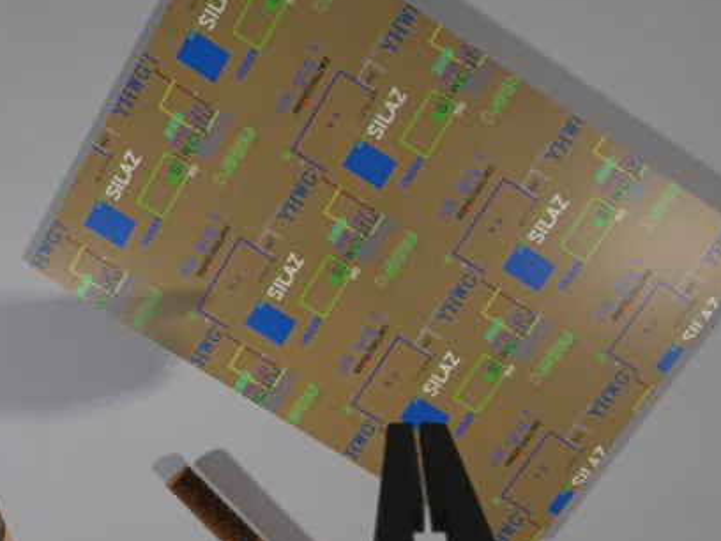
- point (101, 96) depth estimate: 8 in
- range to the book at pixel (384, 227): 8 in
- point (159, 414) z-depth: 9 in
